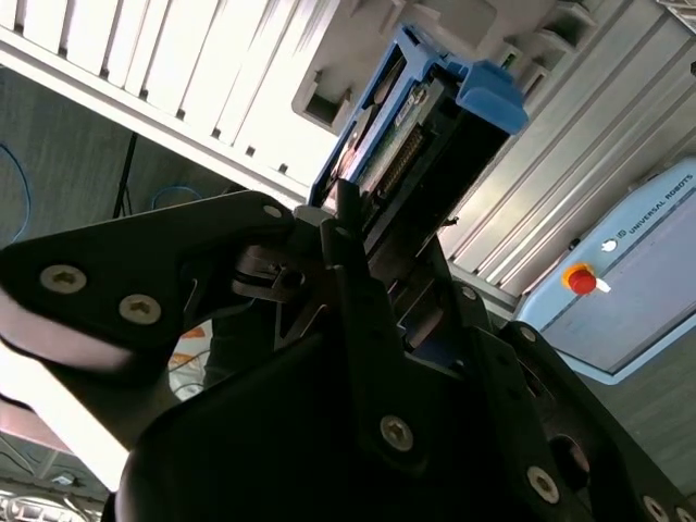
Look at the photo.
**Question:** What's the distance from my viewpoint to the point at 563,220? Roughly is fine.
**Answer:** Close to 515mm.

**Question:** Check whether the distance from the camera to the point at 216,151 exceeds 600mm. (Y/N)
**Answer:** N

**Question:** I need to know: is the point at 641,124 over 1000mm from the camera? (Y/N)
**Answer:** N

